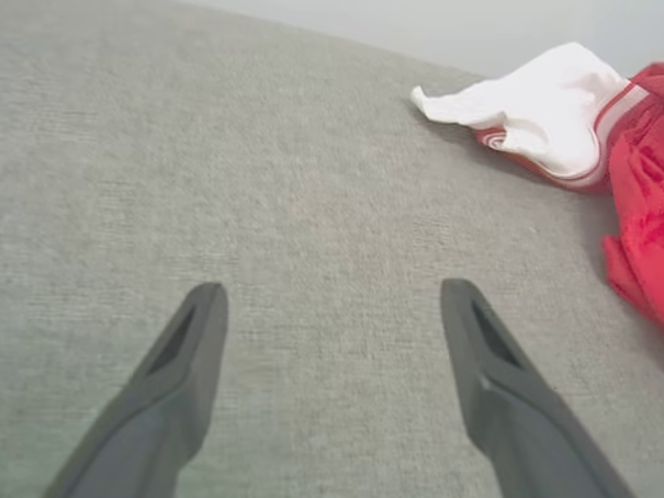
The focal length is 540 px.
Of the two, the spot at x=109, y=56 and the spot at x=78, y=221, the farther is the spot at x=109, y=56.
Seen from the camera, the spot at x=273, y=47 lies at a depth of 13.7 inches.
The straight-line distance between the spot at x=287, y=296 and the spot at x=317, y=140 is 4.1 inches.
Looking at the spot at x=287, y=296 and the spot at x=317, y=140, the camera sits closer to the spot at x=287, y=296.
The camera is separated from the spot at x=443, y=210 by 11.2 inches.
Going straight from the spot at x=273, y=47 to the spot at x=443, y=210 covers 6.4 inches.
